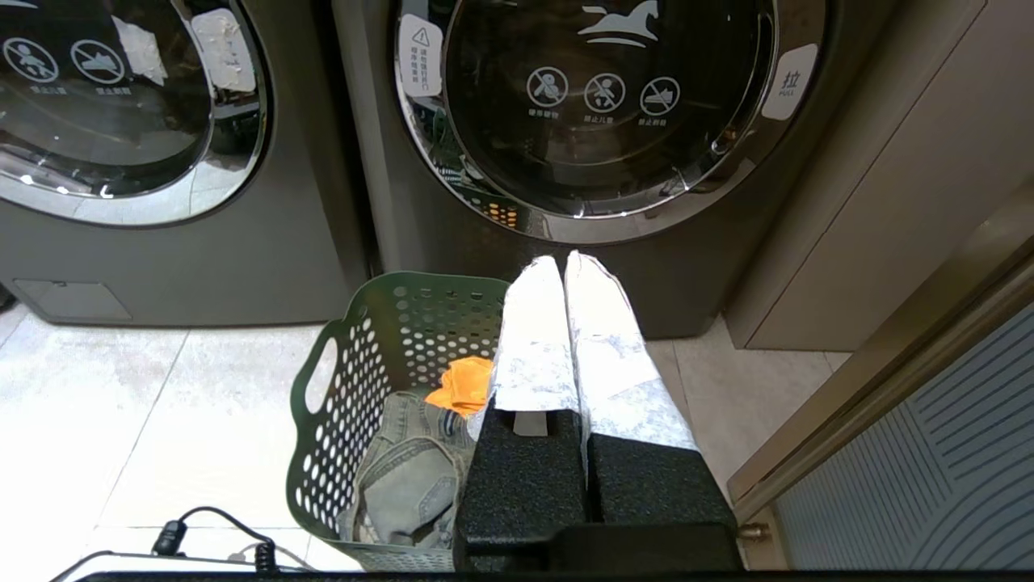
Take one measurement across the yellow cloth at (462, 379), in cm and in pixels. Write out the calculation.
Actual size ≈ 9.1 cm
Edges: (452, 409), (471, 357)
Size in pixels = √((471 - 452)² + (409 - 357)²) = 55 px
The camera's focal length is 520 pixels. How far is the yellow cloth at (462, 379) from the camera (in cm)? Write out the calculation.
Distance = focal length · actual size / size in pixels = 520 · 9.1 / 55 = 86.0 cm
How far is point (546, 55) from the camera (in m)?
0.64
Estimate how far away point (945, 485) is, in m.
0.50
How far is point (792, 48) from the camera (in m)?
0.63
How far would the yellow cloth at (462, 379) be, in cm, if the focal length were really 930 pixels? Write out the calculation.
Distance = focal length · actual size / size in pixels = 930 · 9.1 / 55 = 153.9 cm
